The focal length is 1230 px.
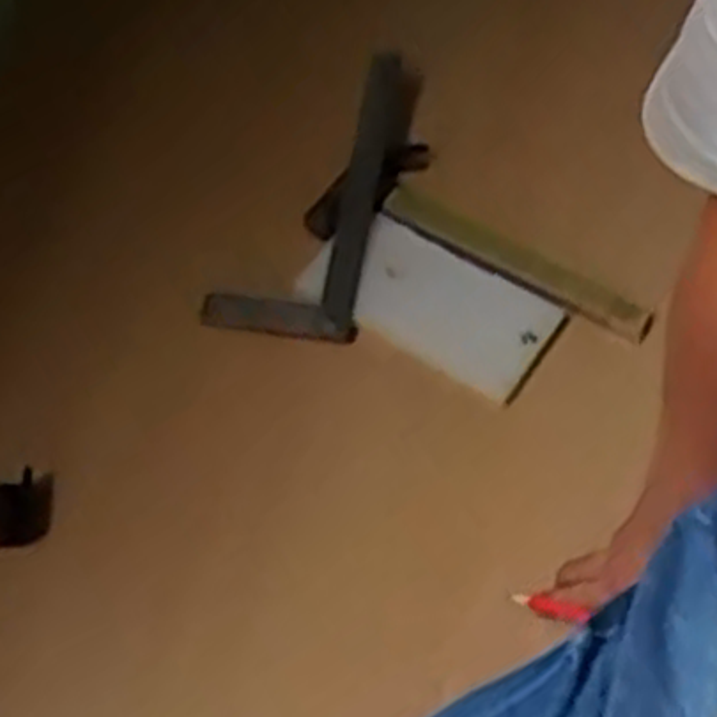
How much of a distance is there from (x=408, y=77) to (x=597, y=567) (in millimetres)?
582

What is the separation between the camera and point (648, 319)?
1.068 meters

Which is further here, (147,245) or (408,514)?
(147,245)

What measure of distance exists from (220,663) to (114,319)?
538 mm

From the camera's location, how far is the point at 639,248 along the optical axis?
123.5 cm

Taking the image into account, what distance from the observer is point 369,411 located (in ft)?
3.298

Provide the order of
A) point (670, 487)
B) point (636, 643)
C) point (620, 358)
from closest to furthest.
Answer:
point (636, 643), point (670, 487), point (620, 358)

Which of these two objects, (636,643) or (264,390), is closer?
(636,643)

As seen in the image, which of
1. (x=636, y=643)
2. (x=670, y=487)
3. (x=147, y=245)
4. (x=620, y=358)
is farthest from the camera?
(x=147, y=245)

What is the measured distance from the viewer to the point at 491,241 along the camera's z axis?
3.854 feet

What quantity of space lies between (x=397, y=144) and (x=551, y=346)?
0.847 feet

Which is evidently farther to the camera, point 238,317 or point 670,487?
point 238,317

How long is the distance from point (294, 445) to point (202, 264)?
2.006ft

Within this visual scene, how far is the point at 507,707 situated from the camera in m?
0.506

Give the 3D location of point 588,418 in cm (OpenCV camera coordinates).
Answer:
(19.4, 5.1, 102.9)

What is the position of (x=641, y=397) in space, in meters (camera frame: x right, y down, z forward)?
(0.240, 0.033, 1.033)

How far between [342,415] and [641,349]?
270 millimetres

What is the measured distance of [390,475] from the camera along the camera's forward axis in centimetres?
99.3

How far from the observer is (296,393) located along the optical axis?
999 millimetres

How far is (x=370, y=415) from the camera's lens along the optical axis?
1.005m

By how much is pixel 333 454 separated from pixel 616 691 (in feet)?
1.696

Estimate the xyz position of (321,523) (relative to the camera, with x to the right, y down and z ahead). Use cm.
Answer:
(-2.9, 13.1, 97.3)

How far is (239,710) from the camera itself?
37.69 inches
